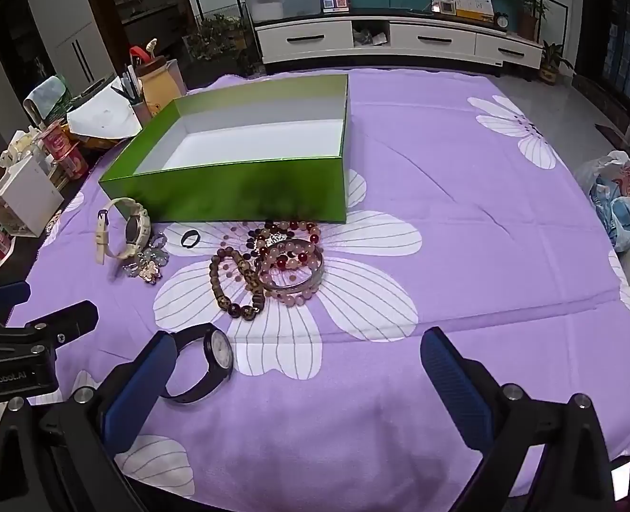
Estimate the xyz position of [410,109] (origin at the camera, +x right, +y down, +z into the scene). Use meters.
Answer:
(0.152, -0.226, 0.398)

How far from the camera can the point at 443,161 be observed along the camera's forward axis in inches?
12.48

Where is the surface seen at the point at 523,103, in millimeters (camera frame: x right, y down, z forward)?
(1310, -921, 1280)

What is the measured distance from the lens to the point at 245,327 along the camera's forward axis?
8.88 inches

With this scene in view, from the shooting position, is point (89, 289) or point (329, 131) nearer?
point (89, 289)

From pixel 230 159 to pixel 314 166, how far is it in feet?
0.61

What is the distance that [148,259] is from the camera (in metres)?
0.27

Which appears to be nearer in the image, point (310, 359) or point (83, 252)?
point (310, 359)

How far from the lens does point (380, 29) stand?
1.46m

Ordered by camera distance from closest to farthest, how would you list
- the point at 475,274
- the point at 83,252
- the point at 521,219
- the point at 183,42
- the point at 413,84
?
1. the point at 475,274
2. the point at 521,219
3. the point at 83,252
4. the point at 413,84
5. the point at 183,42

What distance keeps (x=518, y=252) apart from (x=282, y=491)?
28.1 cm

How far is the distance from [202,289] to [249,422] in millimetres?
127

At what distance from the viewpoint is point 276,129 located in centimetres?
39.4

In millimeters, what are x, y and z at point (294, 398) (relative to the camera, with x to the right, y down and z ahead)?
(-13, 100, 188)

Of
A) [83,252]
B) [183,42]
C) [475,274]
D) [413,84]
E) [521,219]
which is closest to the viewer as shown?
[475,274]

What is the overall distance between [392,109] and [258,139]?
0.702 feet

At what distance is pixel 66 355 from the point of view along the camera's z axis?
216 mm

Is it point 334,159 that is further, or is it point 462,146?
point 462,146

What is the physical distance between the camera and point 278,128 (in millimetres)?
395

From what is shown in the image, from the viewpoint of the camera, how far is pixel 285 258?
0.843 feet

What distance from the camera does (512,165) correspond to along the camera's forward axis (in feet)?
0.99

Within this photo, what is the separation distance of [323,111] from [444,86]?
10.83 inches

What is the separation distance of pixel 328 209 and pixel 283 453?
205 millimetres
